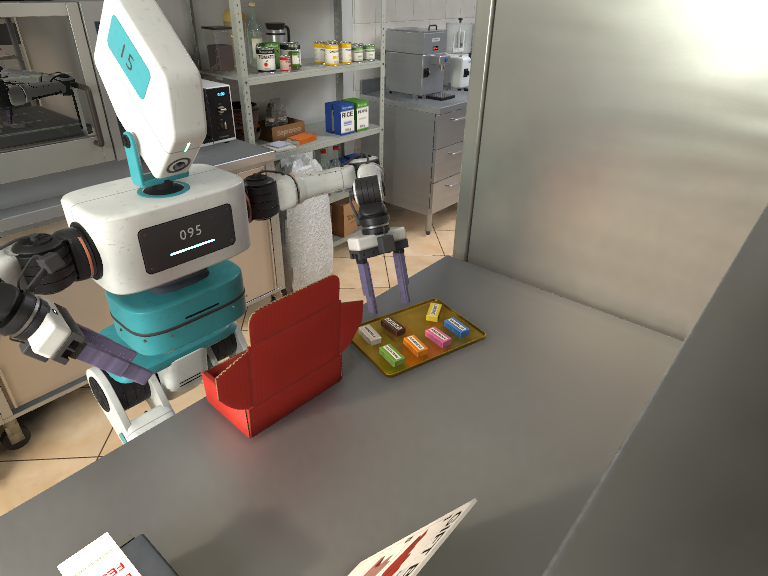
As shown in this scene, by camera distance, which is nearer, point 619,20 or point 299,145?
point 619,20

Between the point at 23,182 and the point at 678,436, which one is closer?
the point at 678,436

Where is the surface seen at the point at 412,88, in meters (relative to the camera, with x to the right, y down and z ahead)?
(0.188, -1.319, 3.446)

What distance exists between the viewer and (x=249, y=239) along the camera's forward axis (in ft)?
3.904

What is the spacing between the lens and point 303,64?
2884 mm

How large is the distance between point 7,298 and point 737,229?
1276 mm

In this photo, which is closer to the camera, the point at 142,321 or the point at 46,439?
the point at 142,321

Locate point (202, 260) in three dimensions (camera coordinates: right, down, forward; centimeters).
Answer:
(-38.2, -5.8, 109.6)

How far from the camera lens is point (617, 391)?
1026 mm

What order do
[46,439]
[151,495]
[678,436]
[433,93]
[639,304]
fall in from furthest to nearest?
[433,93] → [46,439] → [639,304] → [151,495] → [678,436]

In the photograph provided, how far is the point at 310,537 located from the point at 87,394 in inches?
73.32

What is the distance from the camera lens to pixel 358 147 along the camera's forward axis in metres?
3.752

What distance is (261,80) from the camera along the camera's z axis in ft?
8.226

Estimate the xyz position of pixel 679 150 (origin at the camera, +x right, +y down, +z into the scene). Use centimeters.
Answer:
(60.4, -28.1, 106.6)

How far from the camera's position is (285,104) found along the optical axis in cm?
314.0

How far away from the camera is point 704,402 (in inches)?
11.23

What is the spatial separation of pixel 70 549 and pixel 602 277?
3.882 ft

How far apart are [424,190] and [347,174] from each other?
7.280 ft

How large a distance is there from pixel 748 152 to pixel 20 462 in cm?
237.8

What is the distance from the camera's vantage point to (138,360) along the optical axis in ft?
4.095

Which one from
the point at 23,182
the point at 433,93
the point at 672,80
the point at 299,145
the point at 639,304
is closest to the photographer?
the point at 672,80

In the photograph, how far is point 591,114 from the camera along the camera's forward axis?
115.2 centimetres

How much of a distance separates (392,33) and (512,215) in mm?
2502
